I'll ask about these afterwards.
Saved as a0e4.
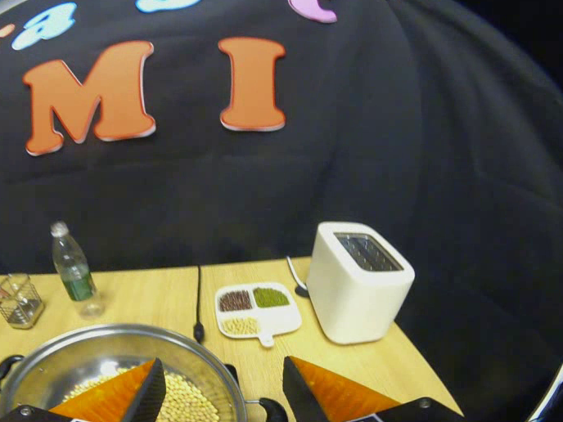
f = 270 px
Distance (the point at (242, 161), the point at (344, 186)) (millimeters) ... 297
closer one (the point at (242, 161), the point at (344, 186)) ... point at (242, 161)
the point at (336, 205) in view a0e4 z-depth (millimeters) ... 778
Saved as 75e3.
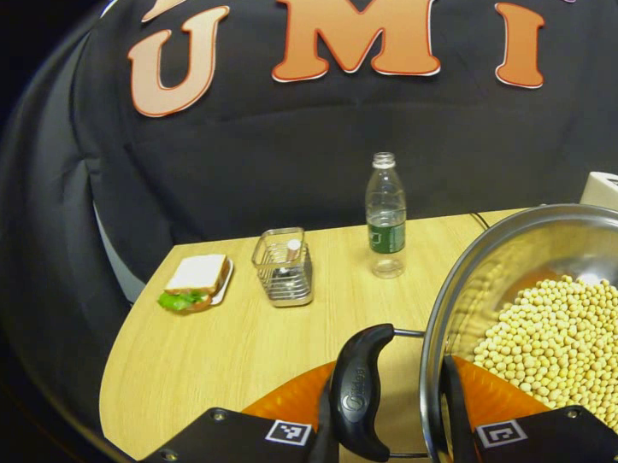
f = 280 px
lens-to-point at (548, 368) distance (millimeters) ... 103
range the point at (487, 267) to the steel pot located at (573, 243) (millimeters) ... 93
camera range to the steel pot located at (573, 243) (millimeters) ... 135
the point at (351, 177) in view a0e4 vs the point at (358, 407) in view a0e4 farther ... point at (351, 177) in view a0e4
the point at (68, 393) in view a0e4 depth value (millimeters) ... 189
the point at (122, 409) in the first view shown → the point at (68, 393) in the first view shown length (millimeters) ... 314
